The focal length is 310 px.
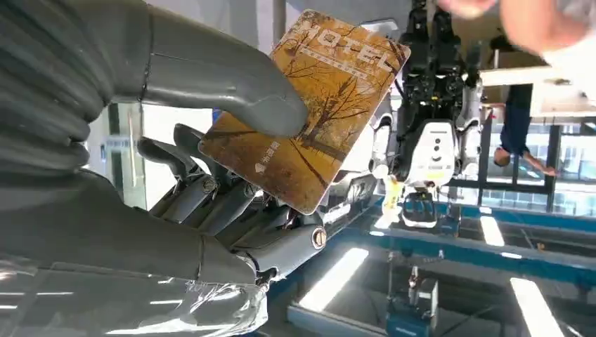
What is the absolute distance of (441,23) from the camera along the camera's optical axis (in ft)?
5.873

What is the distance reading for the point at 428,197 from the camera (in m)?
1.894

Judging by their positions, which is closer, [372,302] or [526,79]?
[526,79]

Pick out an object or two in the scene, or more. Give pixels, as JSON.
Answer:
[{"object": "brown hotel card", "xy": [310, 105]}]

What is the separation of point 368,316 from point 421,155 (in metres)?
1.924

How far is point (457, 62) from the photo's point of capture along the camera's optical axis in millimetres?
1794

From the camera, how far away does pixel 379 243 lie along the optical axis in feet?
14.859

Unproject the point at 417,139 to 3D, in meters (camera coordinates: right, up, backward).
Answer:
(0.689, 0.183, -1.758)

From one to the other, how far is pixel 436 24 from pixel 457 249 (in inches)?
125.29

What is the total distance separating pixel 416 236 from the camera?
4.304 metres

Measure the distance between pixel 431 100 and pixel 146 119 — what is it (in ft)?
8.802

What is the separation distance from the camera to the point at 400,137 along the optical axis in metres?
1.850

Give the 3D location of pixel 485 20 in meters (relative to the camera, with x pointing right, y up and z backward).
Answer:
(1.401, 1.132, -2.254)

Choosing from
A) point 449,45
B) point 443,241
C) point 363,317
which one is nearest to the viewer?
point 449,45

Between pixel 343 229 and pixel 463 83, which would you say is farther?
pixel 343 229

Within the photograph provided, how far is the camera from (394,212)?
1.982 metres

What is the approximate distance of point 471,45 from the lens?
6.021ft

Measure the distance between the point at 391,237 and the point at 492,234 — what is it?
4.852 ft
